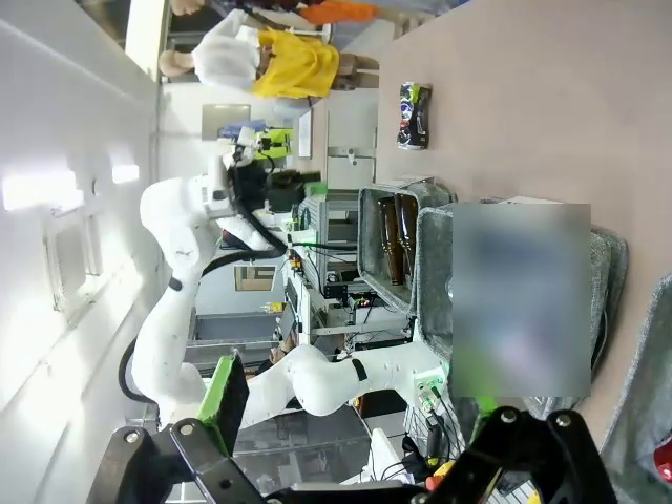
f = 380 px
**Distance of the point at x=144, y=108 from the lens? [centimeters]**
Approx. 416.7 cm.

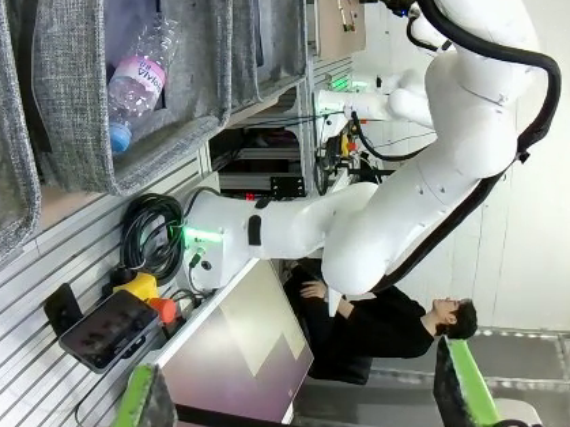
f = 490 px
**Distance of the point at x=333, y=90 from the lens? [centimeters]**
Approx. 212.7 cm.

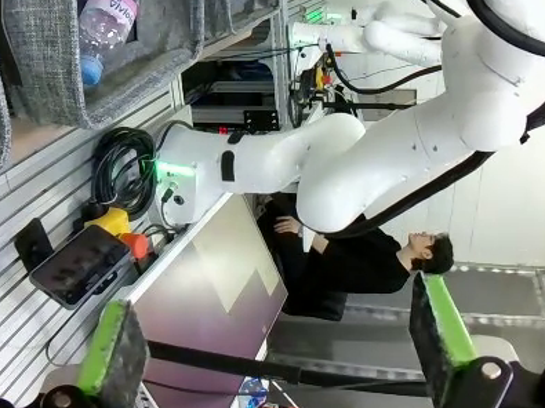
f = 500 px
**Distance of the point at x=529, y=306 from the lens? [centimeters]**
Approx. 355.9 cm.

